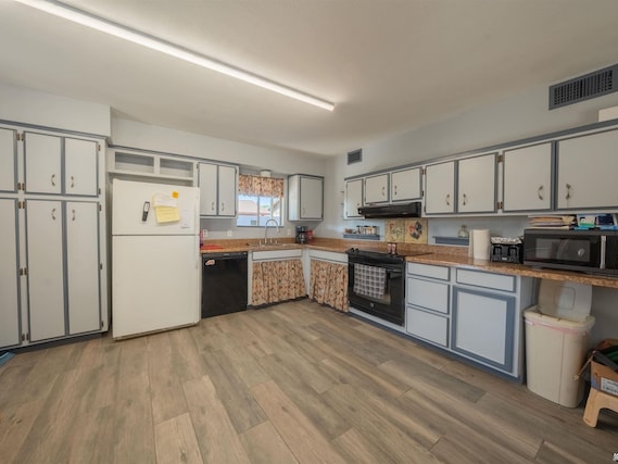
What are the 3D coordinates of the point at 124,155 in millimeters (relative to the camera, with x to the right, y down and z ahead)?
(-2502, -1023, 3177)

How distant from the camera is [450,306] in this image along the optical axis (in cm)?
242

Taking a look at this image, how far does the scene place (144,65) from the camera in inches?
76.6

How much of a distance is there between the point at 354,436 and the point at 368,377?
62cm

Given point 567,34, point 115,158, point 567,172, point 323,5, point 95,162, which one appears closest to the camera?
point 323,5

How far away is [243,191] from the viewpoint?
4206 mm

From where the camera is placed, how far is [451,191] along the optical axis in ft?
9.11

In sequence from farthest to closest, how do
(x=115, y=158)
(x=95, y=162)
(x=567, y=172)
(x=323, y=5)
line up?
(x=115, y=158)
(x=95, y=162)
(x=567, y=172)
(x=323, y=5)

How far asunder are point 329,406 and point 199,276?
2183 millimetres

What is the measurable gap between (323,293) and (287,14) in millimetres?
3299

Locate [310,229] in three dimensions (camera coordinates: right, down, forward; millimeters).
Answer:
(5, -39, 4950)

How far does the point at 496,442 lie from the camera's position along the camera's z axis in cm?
149

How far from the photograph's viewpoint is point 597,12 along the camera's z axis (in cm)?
156

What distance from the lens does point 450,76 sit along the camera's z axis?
2.19m

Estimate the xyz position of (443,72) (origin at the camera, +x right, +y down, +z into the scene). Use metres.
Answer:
(1.14, -1.36, 2.12)

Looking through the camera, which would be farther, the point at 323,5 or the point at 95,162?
the point at 95,162

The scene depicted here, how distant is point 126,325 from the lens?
8.49ft

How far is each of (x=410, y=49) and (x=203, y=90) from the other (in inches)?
72.5

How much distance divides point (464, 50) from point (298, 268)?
3276mm

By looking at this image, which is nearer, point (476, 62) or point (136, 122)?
point (476, 62)

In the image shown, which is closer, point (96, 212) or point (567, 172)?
point (567, 172)

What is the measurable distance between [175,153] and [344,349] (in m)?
3.36

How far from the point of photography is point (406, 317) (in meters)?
2.78
